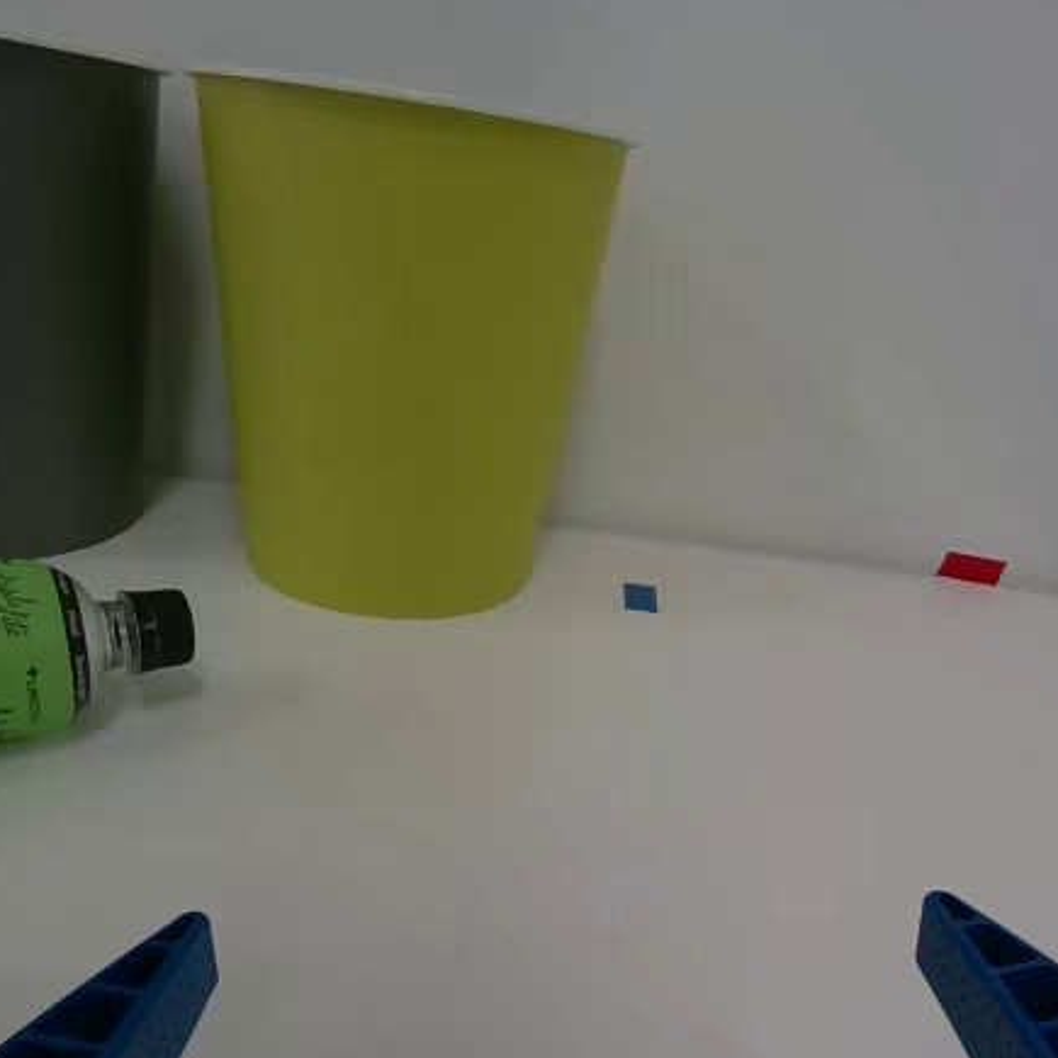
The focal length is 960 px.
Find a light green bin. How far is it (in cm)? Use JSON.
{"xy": [402, 334], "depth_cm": 40.5}
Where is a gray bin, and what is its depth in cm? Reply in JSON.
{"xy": [62, 288], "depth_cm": 43.1}
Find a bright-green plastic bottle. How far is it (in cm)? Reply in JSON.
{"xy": [40, 640], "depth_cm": 32.0}
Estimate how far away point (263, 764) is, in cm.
35.8
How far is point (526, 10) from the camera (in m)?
0.490
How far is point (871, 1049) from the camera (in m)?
0.279
